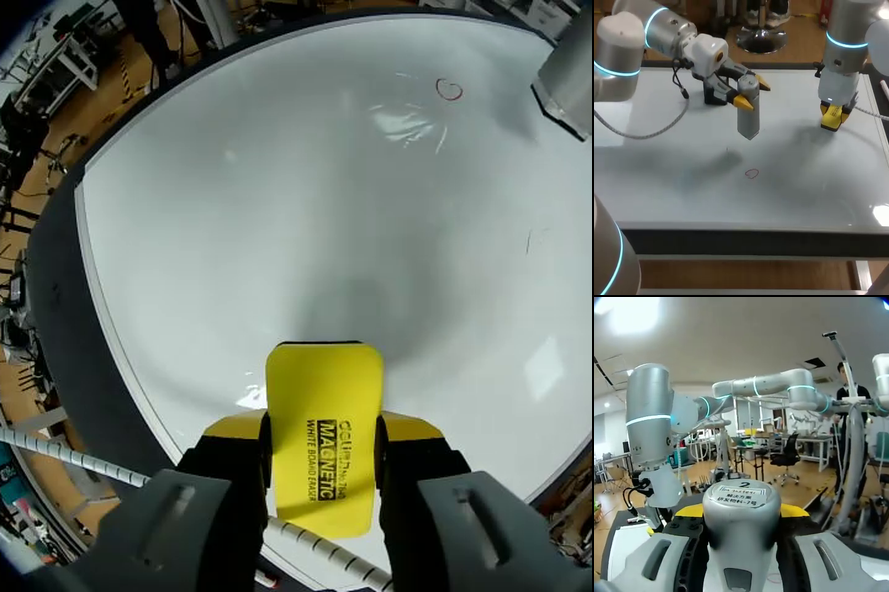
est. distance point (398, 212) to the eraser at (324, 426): 0.138 m
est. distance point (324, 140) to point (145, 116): 0.204 m
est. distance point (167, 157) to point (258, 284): 0.148 m
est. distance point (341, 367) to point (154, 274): 0.161 m
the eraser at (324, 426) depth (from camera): 0.091 m
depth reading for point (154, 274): 0.181 m
